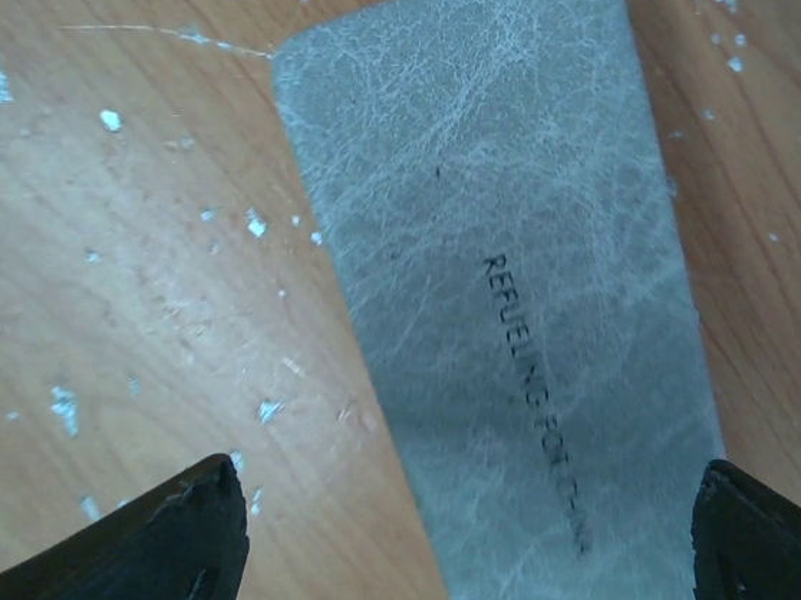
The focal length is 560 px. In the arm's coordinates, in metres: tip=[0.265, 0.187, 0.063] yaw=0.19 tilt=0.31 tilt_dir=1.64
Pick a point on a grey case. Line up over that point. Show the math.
Grey case: at (467, 116)
Going straight down, the gripper lands at: (464, 436)
Offset right in the image ≈ 0.001 m
Offset up in the image ≈ 0.061 m
Image right, in the arm's axes = (cos(yaw), sin(yaw)) = (cos(0.19), sin(0.19)) = (0.982, 0.189)
Image up, in the arm's axes = (-sin(yaw), cos(yaw)) = (-0.189, 0.982)
Move = offset right * image right + offset up * image up = 0.001 * (0.982, 0.189) + 0.061 * (-0.189, 0.982) = (-0.011, 0.060) m
Goal = tip + move = (0.265, 0.187) + (-0.011, 0.060) = (0.254, 0.247) m
Length of the move = sqrt((-0.011)^2 + 0.060^2) = 0.061 m
Lined up already (within 0.02 m)? 0.061 >= 0.02, so no
